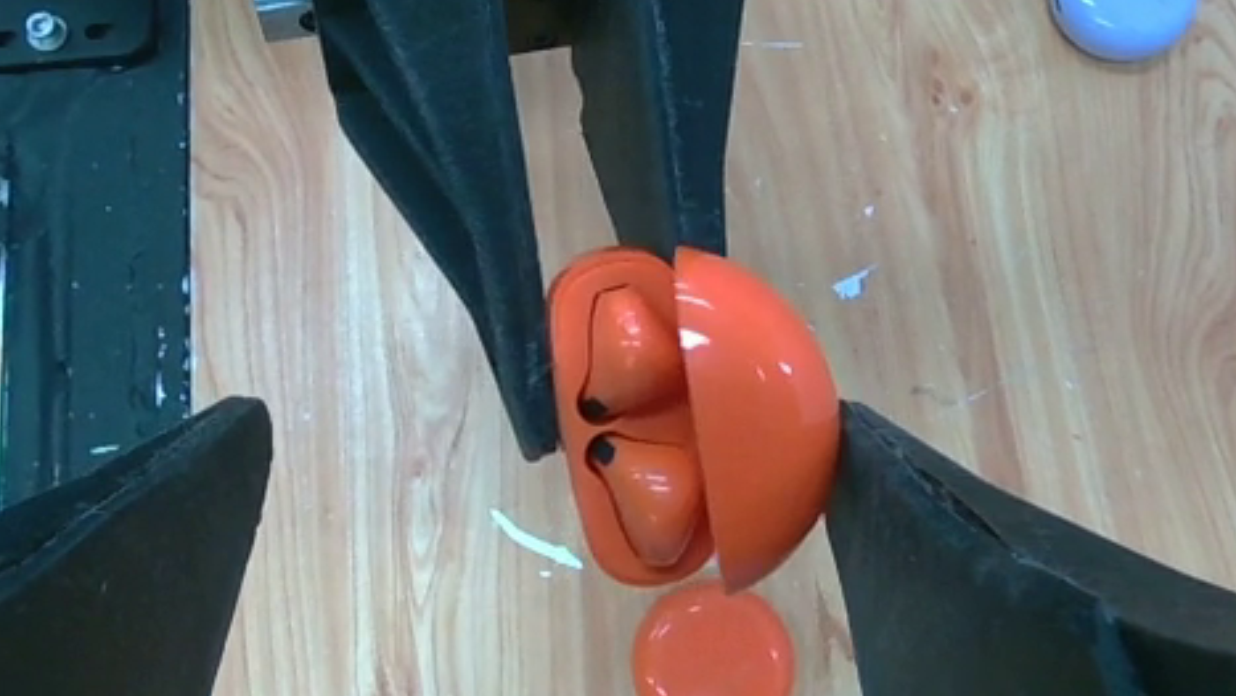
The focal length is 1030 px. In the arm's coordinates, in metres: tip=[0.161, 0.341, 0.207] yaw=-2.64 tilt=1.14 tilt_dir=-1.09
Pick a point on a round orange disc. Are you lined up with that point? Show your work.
Round orange disc: pixel (713, 649)
Going straight down, the gripper lands at: (540, 432)
Gap right in the picture ≈ 0.050 m
Gap up in the picture ≈ -0.042 m
Picture right, in the arm's axes = (cos(yaw), sin(yaw)) = (cos(-2.64), sin(-2.64)) = (-0.877, -0.481)
Picture up, in the arm's axes = (-sin(yaw), cos(yaw)) = (0.481, -0.877)
Move = gap right × picture right + gap up × picture up = 0.050 × (-0.877, -0.481) + (-0.042) × (0.481, -0.877) = (-0.064, 0.013) m
Goal = tip + move = (0.161, 0.341) + (-0.064, 0.013) = (0.097, 0.354) m
Distance to move = √((-0.064)² + 0.013²) = 0.065 m
Lined up (within 0.02 m)? 0.065 ≥ 0.02, so no
